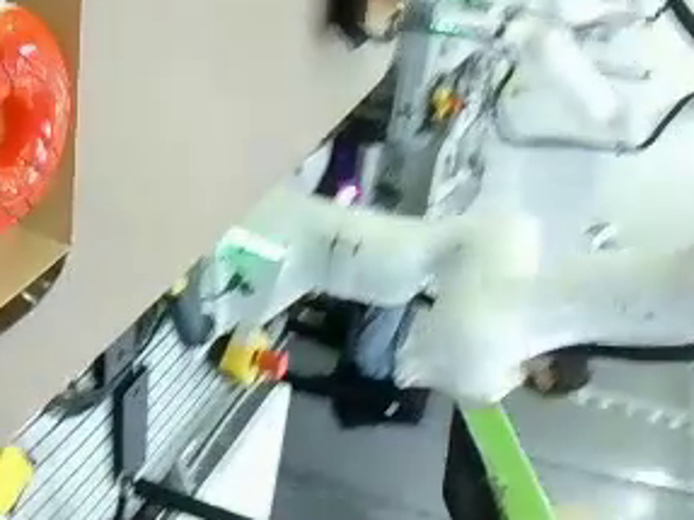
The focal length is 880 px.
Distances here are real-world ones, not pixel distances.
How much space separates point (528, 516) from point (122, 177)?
0.41 meters

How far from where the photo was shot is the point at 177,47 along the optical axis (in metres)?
0.51

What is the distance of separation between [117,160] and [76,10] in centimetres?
15.6

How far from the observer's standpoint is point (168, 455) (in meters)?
1.13

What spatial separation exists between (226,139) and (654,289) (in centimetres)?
53.6

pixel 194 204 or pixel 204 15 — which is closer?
pixel 204 15

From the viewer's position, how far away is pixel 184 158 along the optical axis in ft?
1.87

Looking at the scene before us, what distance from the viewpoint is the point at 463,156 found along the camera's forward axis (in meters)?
2.78

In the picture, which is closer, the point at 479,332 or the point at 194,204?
the point at 194,204

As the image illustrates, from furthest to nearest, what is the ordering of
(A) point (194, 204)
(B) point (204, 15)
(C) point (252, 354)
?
(C) point (252, 354) > (A) point (194, 204) > (B) point (204, 15)

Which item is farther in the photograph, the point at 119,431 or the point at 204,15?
the point at 119,431

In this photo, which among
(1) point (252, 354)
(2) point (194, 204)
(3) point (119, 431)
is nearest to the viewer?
(2) point (194, 204)

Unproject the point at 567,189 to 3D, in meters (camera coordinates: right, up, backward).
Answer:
(0.667, 0.198, -2.588)

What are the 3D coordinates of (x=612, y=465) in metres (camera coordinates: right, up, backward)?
(1.319, -1.021, -4.120)

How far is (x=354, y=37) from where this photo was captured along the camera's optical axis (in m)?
0.84

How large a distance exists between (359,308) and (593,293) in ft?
7.92

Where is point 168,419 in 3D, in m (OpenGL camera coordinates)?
(-0.223, -0.207, -1.091)

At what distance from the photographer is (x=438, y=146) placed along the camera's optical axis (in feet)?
8.64

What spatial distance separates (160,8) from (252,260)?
63.2 cm

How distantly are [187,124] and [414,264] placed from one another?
1.818 feet

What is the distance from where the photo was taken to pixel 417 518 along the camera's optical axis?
12.210 feet

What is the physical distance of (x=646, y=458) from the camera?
416.5 centimetres

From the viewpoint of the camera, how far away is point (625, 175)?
426.6cm
